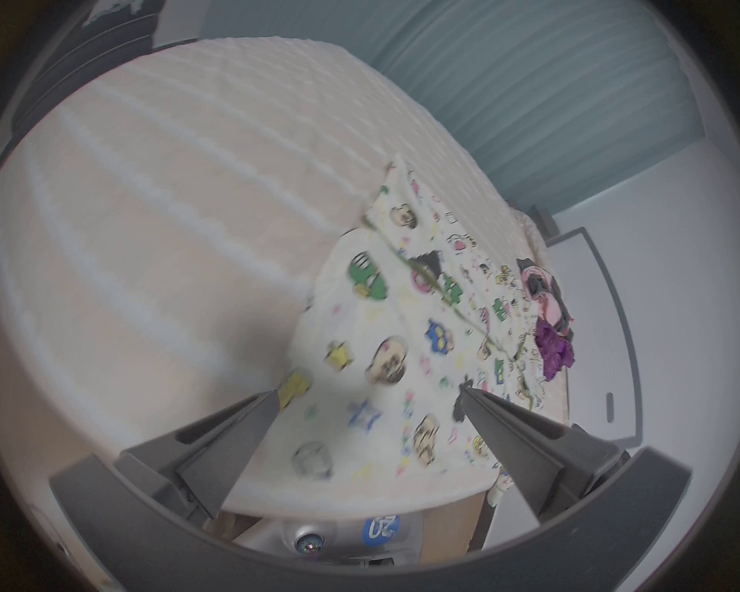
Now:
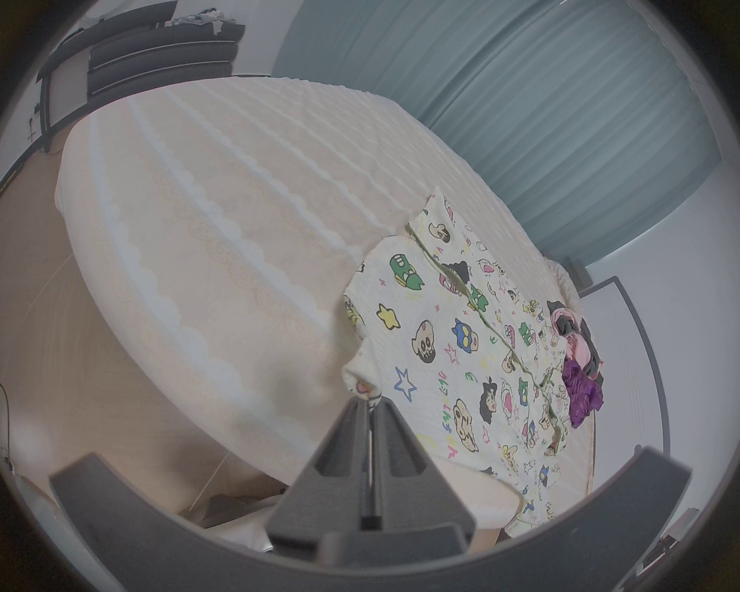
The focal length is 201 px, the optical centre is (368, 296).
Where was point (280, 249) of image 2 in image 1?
[204, 317]
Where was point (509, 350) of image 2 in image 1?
[485, 336]
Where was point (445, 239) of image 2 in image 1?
[411, 225]
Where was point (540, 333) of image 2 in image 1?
[513, 301]
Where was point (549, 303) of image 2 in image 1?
[519, 261]
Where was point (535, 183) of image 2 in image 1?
[501, 131]
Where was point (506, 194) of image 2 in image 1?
[470, 143]
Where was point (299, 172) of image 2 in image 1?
[212, 178]
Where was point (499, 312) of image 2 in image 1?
[473, 297]
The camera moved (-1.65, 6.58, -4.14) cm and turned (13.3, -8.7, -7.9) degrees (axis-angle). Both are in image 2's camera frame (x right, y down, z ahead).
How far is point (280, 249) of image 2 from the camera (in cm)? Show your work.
In image 1: (204, 317)
Lens distortion: too large to triangulate
Estimated depth ≈ 15.9 cm
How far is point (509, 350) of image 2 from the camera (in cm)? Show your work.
In image 1: (485, 336)
Lens distortion: too large to triangulate
Estimated depth ≈ 27.9 cm
